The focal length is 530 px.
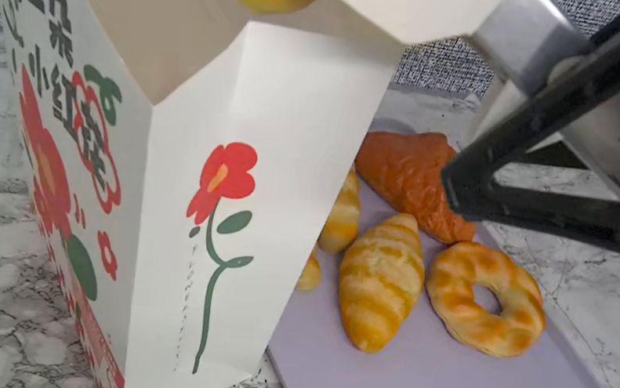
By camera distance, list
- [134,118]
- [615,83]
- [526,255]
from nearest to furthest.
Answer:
[615,83] < [134,118] < [526,255]

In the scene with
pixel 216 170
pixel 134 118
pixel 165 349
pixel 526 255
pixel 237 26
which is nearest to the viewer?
pixel 134 118

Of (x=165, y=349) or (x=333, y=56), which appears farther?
(x=165, y=349)

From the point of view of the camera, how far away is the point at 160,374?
0.940ft

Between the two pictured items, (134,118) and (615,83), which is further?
(134,118)

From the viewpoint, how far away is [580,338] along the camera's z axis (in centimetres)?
52.3

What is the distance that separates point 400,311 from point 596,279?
0.865 ft

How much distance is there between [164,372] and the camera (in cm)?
28.9

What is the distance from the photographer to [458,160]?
165mm

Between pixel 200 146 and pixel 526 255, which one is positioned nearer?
pixel 200 146

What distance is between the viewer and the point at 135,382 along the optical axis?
270 mm

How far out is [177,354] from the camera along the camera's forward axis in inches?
11.21

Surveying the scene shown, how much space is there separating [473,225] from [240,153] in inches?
14.98

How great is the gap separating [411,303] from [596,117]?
1.003 feet

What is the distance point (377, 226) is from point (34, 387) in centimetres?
30.8

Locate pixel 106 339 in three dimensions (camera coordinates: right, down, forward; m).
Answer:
(-0.110, 0.074, 0.264)

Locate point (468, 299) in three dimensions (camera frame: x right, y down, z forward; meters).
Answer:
(0.131, 0.088, 0.467)

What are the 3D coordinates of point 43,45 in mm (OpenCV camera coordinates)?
(-110, -56, 211)

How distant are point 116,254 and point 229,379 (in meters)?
0.187

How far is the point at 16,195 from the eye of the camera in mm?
415

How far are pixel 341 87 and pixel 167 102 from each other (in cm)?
7.0

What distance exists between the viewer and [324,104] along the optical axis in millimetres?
203

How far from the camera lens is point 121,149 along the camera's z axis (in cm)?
17.1
